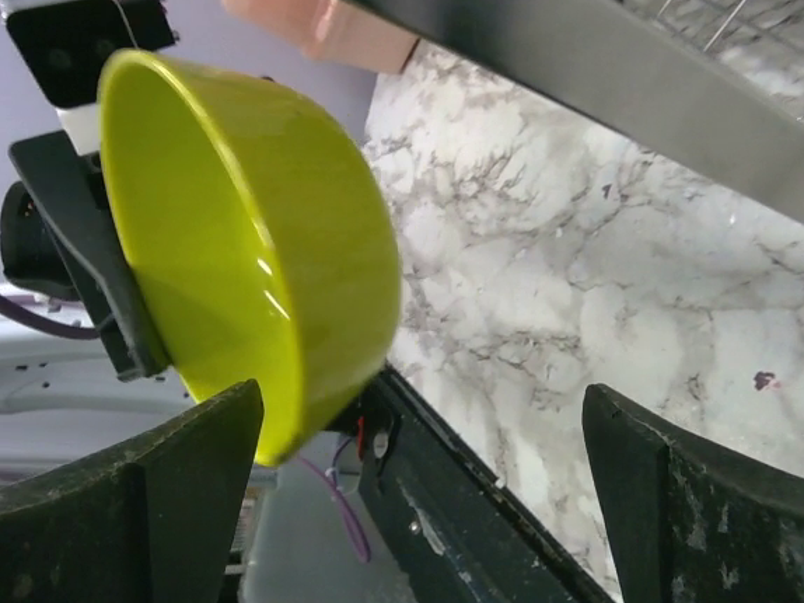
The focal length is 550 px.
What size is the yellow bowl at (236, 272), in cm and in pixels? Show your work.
Physical size ≈ 9.3 cm
Opposite edges: (178, 60), (337, 412)
Size in pixels = √((337 - 178)² + (412 - 60)²) = 386 px
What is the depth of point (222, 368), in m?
0.192
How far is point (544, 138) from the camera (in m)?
0.407
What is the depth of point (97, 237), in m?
0.194
